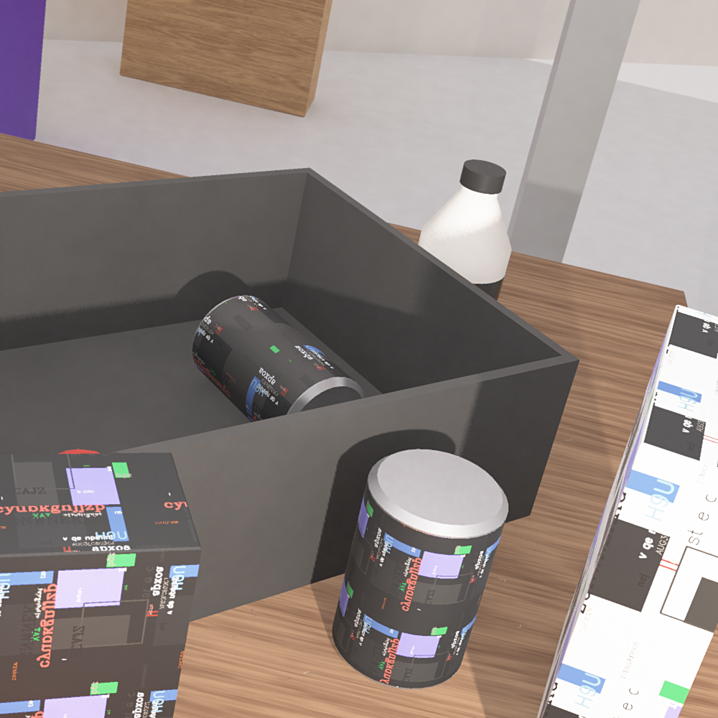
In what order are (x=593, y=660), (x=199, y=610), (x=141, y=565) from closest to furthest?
(x=141, y=565) < (x=593, y=660) < (x=199, y=610)

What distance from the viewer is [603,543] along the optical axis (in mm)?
573

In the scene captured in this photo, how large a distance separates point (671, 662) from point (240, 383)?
1.221ft

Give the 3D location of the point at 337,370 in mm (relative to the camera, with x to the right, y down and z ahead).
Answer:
(-14, 7, 836)

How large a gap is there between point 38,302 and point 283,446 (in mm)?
300

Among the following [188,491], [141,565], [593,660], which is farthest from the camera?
[188,491]

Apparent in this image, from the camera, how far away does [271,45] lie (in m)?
3.87

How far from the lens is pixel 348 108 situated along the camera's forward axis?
4.13 metres

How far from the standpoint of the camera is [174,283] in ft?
3.15

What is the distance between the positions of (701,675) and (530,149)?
1656 millimetres

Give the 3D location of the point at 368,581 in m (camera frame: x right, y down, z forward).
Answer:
(0.005, 0.114, 0.663)

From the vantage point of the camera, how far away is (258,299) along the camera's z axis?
90.1 cm

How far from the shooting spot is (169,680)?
1.736 ft

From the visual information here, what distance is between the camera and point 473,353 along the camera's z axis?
2.832ft

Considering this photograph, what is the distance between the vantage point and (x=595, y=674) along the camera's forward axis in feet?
1.92

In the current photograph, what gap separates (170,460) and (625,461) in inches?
9.34

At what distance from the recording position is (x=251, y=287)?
1008 mm

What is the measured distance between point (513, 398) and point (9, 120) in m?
2.62

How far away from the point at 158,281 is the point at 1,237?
0.438 feet

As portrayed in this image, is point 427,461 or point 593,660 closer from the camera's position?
point 593,660

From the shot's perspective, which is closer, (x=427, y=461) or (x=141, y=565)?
(x=141, y=565)

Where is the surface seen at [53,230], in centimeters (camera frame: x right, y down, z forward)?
(-20.7, -8.7, 87.5)

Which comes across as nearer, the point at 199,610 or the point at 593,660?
the point at 593,660
